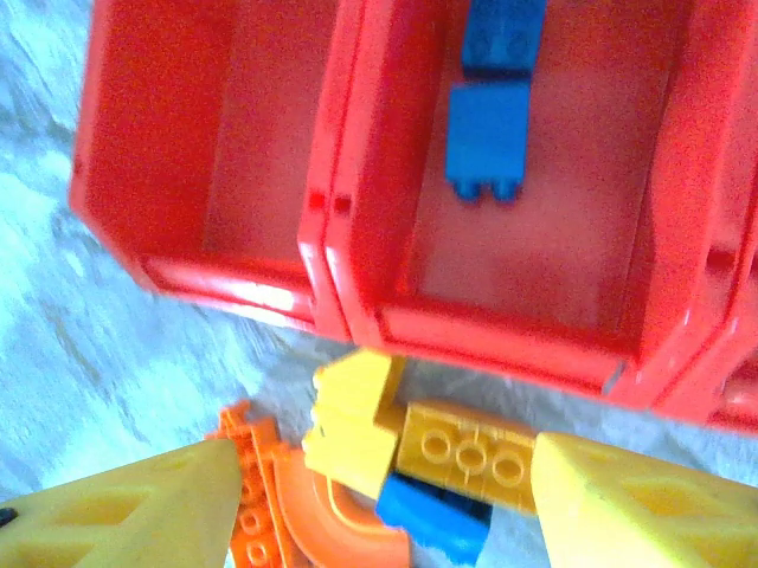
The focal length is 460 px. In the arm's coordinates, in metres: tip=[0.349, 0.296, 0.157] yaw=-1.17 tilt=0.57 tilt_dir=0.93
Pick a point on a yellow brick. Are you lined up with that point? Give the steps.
Yellow brick: at (469, 452)
Where the gripper would land: (471, 367)
Gap right in the picture ≈ 0.000 m
Gap up in the picture ≈ -0.035 m
Picture right, in the arm's axes = (cos(yaw), sin(yaw)) = (cos(-1.17), sin(-1.17)) = (0.390, -0.921)
Picture up, in the arm's axes = (-sin(yaw), cos(yaw)) = (0.921, 0.390)
Move = gap right × picture right + gap up × picture up = 0.000 × (0.390, -0.921) + (-0.035) × (0.921, 0.390) = (-0.032, -0.014) m
Target = tip + move = (0.349, 0.296) + (-0.032, -0.014) = (0.317, 0.282) m
Distance to move = √((-0.032)² + (-0.014)²) = 0.035 m
Lined up (within 0.02 m)? 0.035 ≥ 0.02, so no
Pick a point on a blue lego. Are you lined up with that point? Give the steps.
Blue lego: at (443, 520)
Where the gripper would land: (471, 367)
Gap right in the picture ≈ -0.010 m
Gap up in the picture ≈ -0.062 m
Picture right, in the arm's axes = (cos(yaw), sin(yaw)) = (cos(-1.17), sin(-1.17)) = (0.390, -0.921)
Picture up, in the arm's axes = (-sin(yaw), cos(yaw)) = (0.921, 0.390)
Move = gap right × picture right + gap up × picture up = -0.010 × (0.390, -0.921) + (-0.062) × (0.921, 0.390) = (-0.061, -0.015) m
Target = tip + move = (0.349, 0.296) + (-0.061, -0.015) = (0.288, 0.281) m
Distance to move = √((-0.061)² + (-0.015)²) = 0.063 m
Lined up (within 0.02 m)? 0.063 ≥ 0.02, so no
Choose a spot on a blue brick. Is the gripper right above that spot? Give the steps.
Blue brick: at (503, 28)
Where the gripper would land: (471, 367)
Gap right in the picture ≈ 0.021 m
Gap up in the picture ≈ 0.147 m
Picture right, in the arm's axes = (cos(yaw), sin(yaw)) = (cos(-1.17), sin(-1.17)) = (0.390, -0.921)
Picture up, in the arm's axes = (-sin(yaw), cos(yaw)) = (0.921, 0.390)
Move = gap right × picture right + gap up × picture up = 0.021 × (0.390, -0.921) + 0.147 × (0.921, 0.390) = (0.144, 0.038) m
Target = tip + move = (0.349, 0.296) + (0.144, 0.038) = (0.493, 0.334) m
Distance to move = √(0.144² + 0.038²) = 0.149 m
Lined up (within 0.02 m)? 0.149 ≥ 0.02, so no
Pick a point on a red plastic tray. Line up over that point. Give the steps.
Red plastic tray: at (211, 107)
Where the gripper would land: (471, 367)
Gap right in the picture ≈ -0.132 m
Gap up in the picture ≈ 0.140 m
Picture right, in the arm's axes = (cos(yaw), sin(yaw)) = (cos(-1.17), sin(-1.17)) = (0.390, -0.921)
Picture up, in the arm's axes = (-sin(yaw), cos(yaw)) = (0.921, 0.390)
Move = gap right × picture right + gap up × picture up = -0.132 × (0.390, -0.921) + 0.140 × (0.921, 0.390) = (0.077, 0.176) m
Target = tip + move = (0.349, 0.296) + (0.077, 0.176) = (0.426, 0.472) m
Distance to move = √(0.077² + 0.176²) = 0.192 m
Lined up before the move (within 0.02 m)? 0.192 ≥ 0.02, so no
